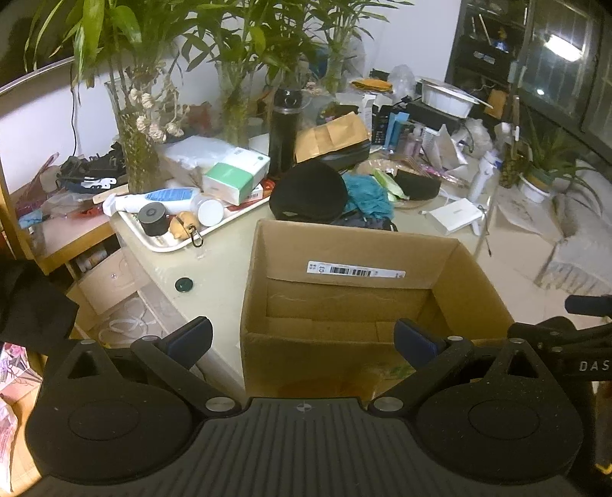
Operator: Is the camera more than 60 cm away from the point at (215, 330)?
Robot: No.
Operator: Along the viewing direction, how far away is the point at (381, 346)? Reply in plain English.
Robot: From where the picture was taken, the point at (381, 346) is about 19 cm away.
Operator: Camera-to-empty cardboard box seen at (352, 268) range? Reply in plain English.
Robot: Along the camera's viewing axis, the empty cardboard box seen at (352, 268) is 35 cm out.
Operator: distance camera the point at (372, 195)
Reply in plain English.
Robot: The distance from the camera to the point at (372, 195) is 55 cm.
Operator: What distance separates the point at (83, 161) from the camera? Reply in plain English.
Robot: The point at (83, 161) is at a depth of 61 cm.
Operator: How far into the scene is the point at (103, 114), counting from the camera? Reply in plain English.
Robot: The camera is separated from the point at (103, 114) by 76 cm.
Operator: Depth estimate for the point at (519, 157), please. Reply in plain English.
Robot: By my estimate, the point at (519, 157) is 123 cm from the camera.
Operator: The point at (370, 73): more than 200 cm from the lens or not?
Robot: No.
